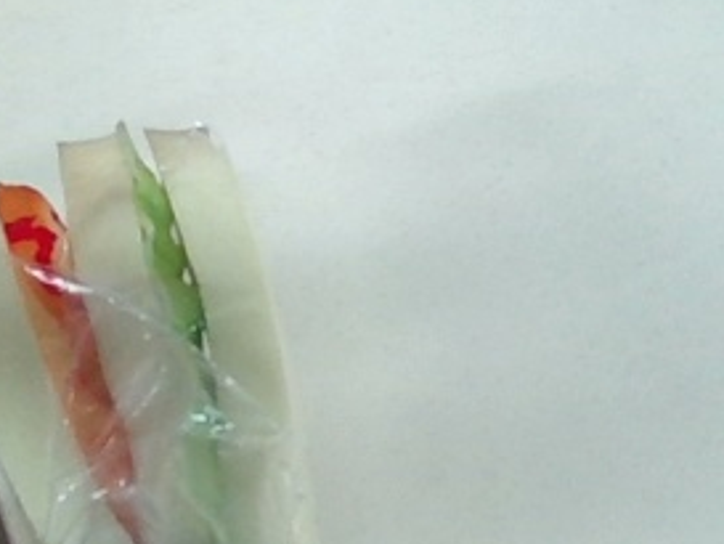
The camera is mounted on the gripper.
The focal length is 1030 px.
[INFO] point column 627, row 492 range from camera: 296 mm.
[INFO] camera distance point column 372, row 229 minus point column 160, row 157: 114 mm.
[INFO] camera range to point column 369, row 229: 278 mm.
